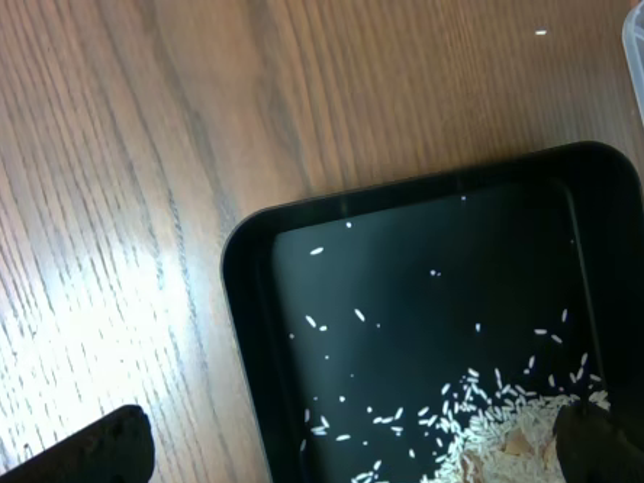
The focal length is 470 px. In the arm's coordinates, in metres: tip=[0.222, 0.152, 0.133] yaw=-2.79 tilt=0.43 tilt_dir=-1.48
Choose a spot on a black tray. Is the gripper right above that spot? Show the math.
Black tray: pixel (527, 226)
Spot straight below the gripper: (316, 317)
Offset right in the image ≈ 0.107 m
Offset up in the image ≈ 0.046 m
Image right, in the arm's axes = (cos(yaw), sin(yaw)) = (cos(-2.79), sin(-2.79)) = (-0.939, -0.344)
Image up, in the arm's axes = (-sin(yaw), cos(yaw)) = (0.344, -0.939)
Move = offset right × image right + offset up × image up = 0.107 × (-0.939, -0.344) + 0.046 × (0.344, -0.939) = (-0.085, -0.080) m
Target = tip + move = (0.222, 0.152) + (-0.085, -0.080) = (0.137, 0.072) m
Distance to move = √((-0.085)² + (-0.080)²) = 0.117 m
Lined up (within 0.02 m)? 0.117 ≥ 0.02, so no
